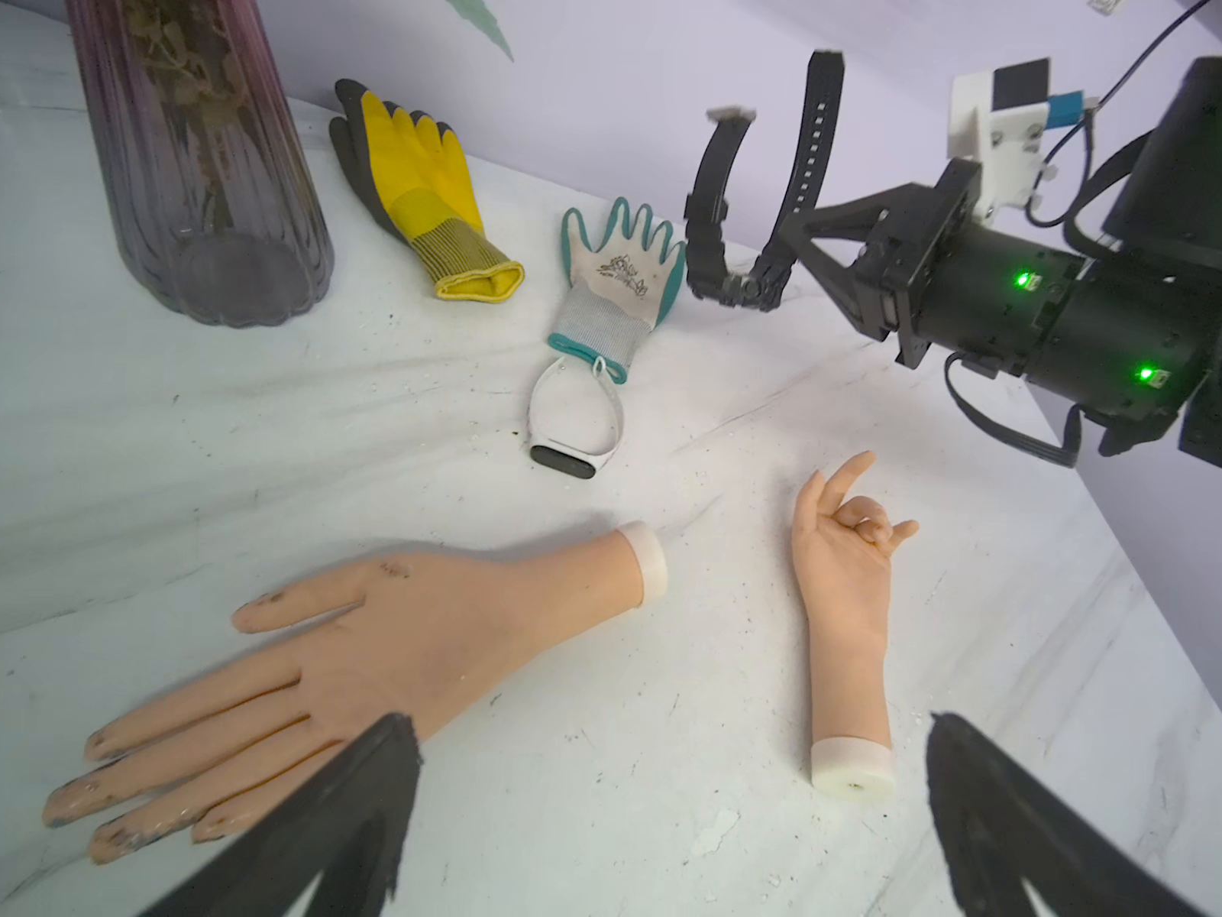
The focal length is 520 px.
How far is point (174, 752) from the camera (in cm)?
20.9
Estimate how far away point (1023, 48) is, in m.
0.522
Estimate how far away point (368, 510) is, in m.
0.299
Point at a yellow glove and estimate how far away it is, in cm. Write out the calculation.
Location: (401, 157)
Edges: (367, 89), (474, 300)
Apparent size = √((474 − 367)² + (300 − 89)²) = 237 px
Real size ≈ 19.8 cm
Distance = focal length × real size ÷ apparent size = 520 × 19.8 ÷ 237 = 43.4 cm
